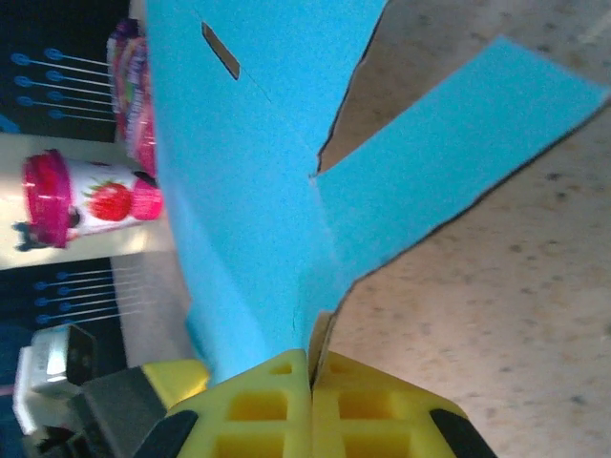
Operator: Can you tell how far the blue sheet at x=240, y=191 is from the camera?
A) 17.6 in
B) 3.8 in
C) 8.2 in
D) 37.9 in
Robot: C
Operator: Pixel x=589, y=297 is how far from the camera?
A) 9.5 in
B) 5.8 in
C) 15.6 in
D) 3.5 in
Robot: D
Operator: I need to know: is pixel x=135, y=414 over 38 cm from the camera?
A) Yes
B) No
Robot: B
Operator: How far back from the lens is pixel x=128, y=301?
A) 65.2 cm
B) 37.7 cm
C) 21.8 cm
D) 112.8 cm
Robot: A
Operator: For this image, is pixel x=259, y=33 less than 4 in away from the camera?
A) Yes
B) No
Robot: B
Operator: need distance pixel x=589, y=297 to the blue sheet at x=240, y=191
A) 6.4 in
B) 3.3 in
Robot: A
